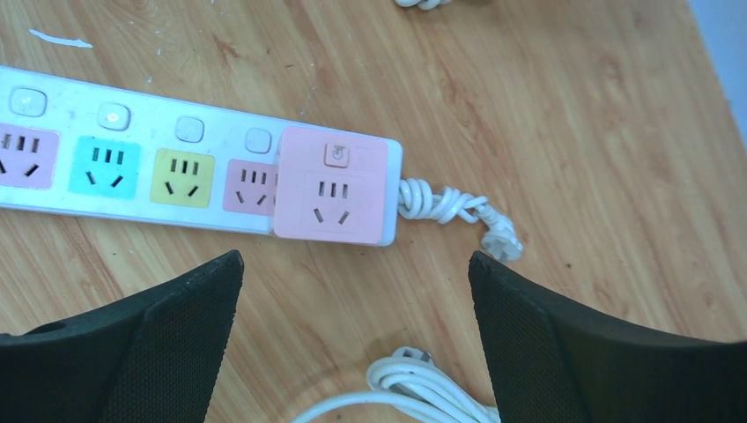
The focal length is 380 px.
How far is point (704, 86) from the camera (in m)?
0.434
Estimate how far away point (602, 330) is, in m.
0.072
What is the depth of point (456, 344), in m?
0.317
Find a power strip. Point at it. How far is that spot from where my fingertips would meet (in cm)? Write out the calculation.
Where the fingertips would meet: at (354, 259), depth: about 14.9 cm
Power strip: at (115, 153), depth: about 22.2 cm
Ahead = object depth - fingertip depth = 22.2 - 14.9 = 7.3 cm
Right of the fingertips: about -14.4 cm
Down from the fingertips: about -5.2 cm
Total distance = sqrt(ahead^2 + right^2 + down^2) = sqrt(7.3^2 + (-14.4)^2 + (-5.2)^2) = 17.0 cm
